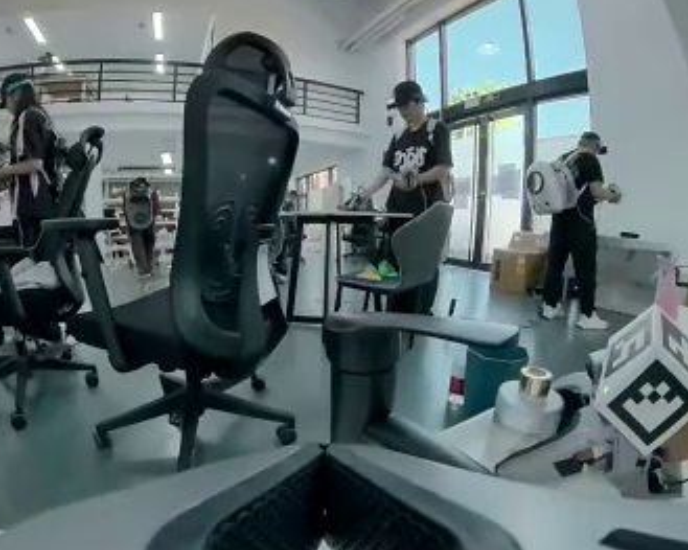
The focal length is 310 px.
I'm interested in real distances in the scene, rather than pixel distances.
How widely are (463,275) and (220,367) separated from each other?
3890 mm

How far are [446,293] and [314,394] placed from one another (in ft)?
7.065

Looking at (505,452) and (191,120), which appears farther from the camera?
(191,120)

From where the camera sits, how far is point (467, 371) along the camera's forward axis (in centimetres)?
106.9

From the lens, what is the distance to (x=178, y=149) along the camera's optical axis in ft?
15.968

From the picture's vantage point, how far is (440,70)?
4.745 m

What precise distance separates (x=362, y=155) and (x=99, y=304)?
250.81 inches

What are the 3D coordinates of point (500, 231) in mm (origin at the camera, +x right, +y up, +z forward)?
(2234, 636, 4255)

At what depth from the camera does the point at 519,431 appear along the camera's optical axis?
254 mm

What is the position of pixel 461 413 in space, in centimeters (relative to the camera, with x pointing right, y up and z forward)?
(47.1, -54.7, 115.8)

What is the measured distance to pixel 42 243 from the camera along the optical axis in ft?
3.205

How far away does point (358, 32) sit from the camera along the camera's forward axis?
17.049 ft

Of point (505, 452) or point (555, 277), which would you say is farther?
point (555, 277)

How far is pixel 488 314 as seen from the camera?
2440 millimetres

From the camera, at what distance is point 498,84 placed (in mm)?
3889

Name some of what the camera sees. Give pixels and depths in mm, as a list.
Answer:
- office chair [220,214]: 716 mm

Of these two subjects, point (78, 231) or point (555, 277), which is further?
point (555, 277)

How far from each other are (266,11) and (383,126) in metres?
3.058
